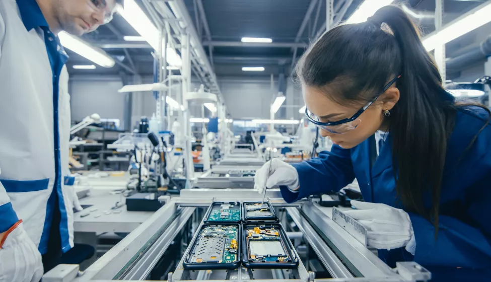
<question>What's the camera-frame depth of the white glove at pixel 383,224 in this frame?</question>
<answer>502 millimeters.</answer>
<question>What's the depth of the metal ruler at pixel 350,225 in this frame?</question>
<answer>544 millimeters.</answer>
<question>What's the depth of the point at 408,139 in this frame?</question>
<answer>509 millimeters.</answer>
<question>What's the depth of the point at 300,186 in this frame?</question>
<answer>721 millimeters.</answer>
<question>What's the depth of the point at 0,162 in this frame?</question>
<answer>579 millimeters.</answer>
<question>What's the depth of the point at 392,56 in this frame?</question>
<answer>498 millimeters.</answer>
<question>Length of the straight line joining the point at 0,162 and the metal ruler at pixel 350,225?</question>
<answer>740 millimeters.</answer>
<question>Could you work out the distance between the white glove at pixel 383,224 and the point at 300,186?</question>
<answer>247 millimeters.</answer>
